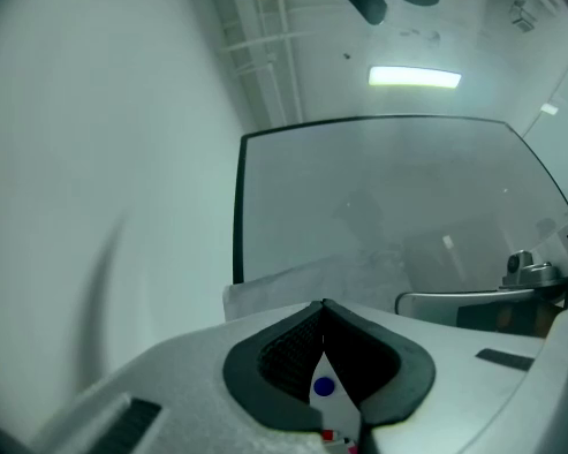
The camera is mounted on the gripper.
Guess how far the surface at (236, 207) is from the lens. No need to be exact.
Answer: around 379 millimetres
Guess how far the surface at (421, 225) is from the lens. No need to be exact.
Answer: around 272 millimetres
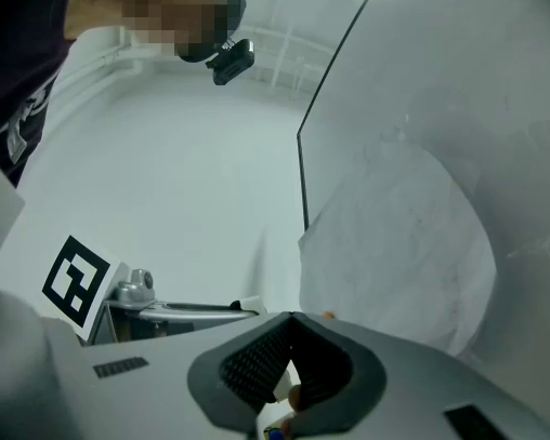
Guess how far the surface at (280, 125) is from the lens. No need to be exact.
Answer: around 1238 millimetres
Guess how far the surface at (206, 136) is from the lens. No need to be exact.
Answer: around 973 millimetres
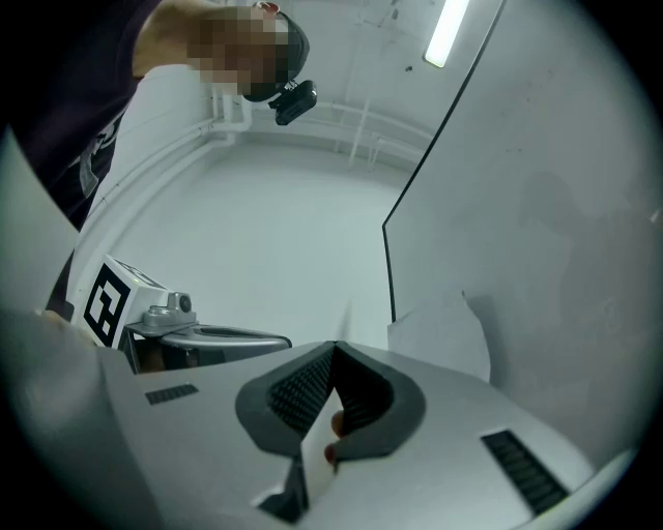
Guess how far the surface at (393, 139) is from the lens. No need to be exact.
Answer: around 1511 millimetres
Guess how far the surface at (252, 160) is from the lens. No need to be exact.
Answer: around 1465 millimetres
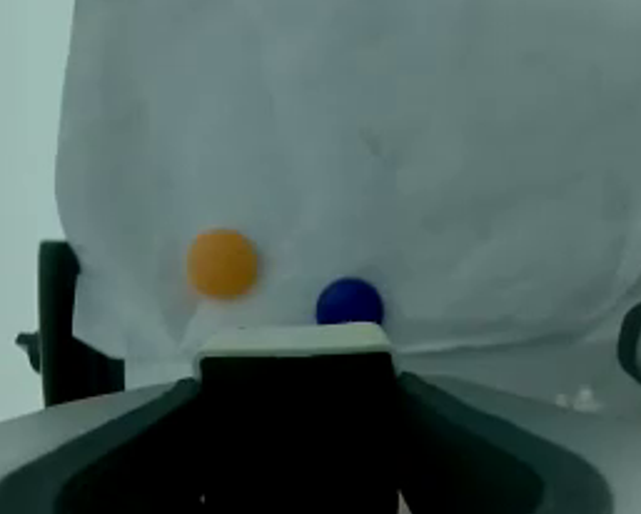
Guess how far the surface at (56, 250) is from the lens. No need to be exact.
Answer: around 145 millimetres
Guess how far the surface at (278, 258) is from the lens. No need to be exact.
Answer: around 164 millimetres
